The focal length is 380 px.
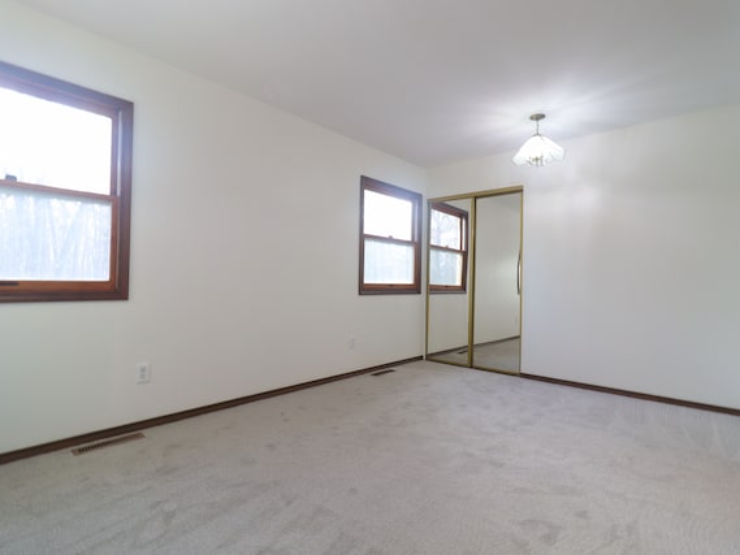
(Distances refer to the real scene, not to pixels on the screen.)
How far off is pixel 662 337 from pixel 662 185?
1326 mm

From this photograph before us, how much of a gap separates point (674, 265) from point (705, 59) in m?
1.59

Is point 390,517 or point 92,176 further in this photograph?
point 92,176

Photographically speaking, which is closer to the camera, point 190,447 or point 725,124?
point 190,447

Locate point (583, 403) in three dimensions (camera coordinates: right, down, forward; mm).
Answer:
(1803, 1066, 3101)

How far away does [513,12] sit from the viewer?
2038mm

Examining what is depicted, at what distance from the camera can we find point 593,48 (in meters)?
2.30

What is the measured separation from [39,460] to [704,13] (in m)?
4.33

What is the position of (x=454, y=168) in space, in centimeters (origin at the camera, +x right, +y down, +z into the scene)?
(106, -136, 464)

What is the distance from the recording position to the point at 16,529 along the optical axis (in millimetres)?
1541

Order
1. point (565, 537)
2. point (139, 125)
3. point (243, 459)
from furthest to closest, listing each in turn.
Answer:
point (139, 125)
point (243, 459)
point (565, 537)

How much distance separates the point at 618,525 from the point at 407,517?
87 cm

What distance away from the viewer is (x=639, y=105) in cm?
297

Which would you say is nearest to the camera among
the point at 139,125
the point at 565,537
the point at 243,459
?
the point at 565,537

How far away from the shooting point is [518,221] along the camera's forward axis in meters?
4.20

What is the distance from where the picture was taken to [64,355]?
2.28 meters

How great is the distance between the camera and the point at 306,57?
255cm

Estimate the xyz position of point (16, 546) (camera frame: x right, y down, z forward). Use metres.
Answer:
(-1.30, 0.99, 1.44)

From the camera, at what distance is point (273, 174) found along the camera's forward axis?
3293 millimetres

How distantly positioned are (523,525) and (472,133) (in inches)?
129

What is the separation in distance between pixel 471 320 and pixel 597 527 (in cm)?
307

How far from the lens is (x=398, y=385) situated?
365cm

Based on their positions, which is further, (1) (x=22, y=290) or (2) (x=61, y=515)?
(1) (x=22, y=290)
